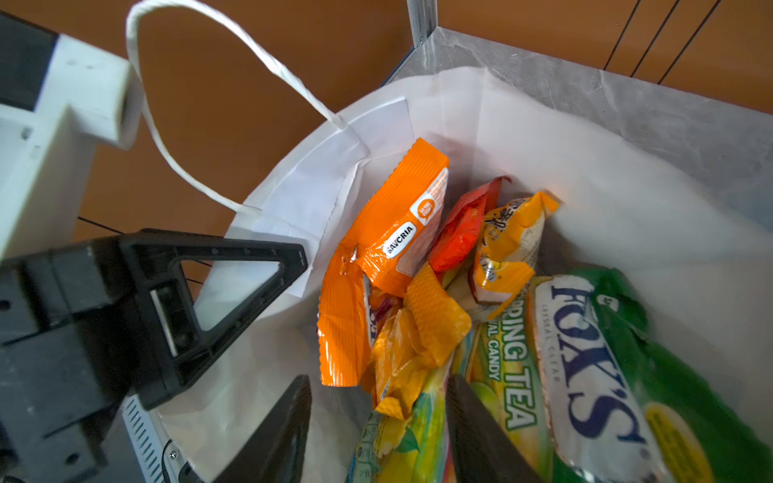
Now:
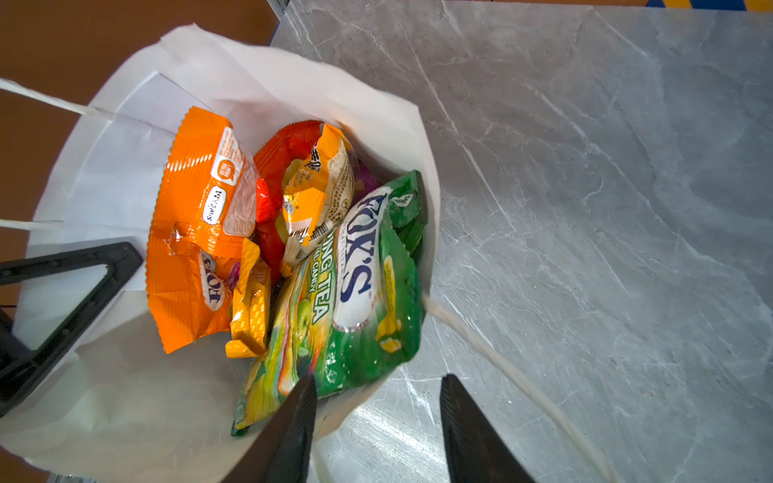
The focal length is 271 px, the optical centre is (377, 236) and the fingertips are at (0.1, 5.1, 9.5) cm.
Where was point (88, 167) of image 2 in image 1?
[300, 165]
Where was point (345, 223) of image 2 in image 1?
[545, 311]
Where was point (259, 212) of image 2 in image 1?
[441, 261]
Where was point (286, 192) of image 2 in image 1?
[485, 254]
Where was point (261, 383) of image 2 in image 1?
[412, 461]
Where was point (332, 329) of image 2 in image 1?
[554, 460]
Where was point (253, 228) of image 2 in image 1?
[418, 272]
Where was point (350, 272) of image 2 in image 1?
[587, 396]
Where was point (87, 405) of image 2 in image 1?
[224, 402]
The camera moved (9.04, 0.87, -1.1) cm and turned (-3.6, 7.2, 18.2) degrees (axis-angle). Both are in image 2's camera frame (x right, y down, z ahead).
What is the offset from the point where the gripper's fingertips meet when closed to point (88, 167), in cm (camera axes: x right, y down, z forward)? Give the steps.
In image 1: (300, 165)
Lens distortion: small
With the camera's turn undone = (300, 165) rotated by (3.6, -7.2, -18.2) degrees = (238, 178)
Disparity in x = 238 - 88 = 150 px
Pixels from centre = 238 - 377 = -139 px
Depth = (focal length · move right - pixels from centre · move ahead) / disparity = (271 · 9.04 - (-139) · (-1.1)) / 150 = (2449.84 - 152.9) / 150 = 2296.94 / 150 = 15.3 cm
Right of the camera ≈ -16.4 cm
Down from the camera ≈ -3.6 cm
From the fingertips = (right, down, depth) - fingertips = (-16.4, -3.6, 15.3) - (0.1, 5.1, 9.5) = (-16.5, -8.7, 5.8) cm
Is that point where the fingertips would close? no
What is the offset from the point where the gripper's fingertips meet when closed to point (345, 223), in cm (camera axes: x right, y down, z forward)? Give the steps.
In image 1: (545, 311)
Lens distortion: small
With the camera's turn undone = (545, 311) rotated by (3.6, -7.2, -18.2) degrees = (511, 242)
Disparity in x = 511 - 345 = 166 px
Pixels from centre = 511 - 377 = 134 px
Depth = (focal length · move right - pixels from centre · move ahead) / disparity = (271 · 9.04 - 134 · (-1.1)) / 166 = (2449.84 - (-147.4)) / 166 = 2597.24 / 166 = 15.6 cm
Right of the camera = (x - centre x) · depth / focal length = (345 - 377) · 15.6 / 271 = -1.8 cm
Down from the camera = (y - centre y) · depth / focal length = (223 - 236) · 15.6 / 271 = -0.7 cm
From the fingertips = (right, down, depth) - fingertips = (-1.8, -0.7, 15.6) - (0.1, 5.1, 9.5) = (-1.9, -5.8, 6.1) cm
Is that point where the fingertips would close? no
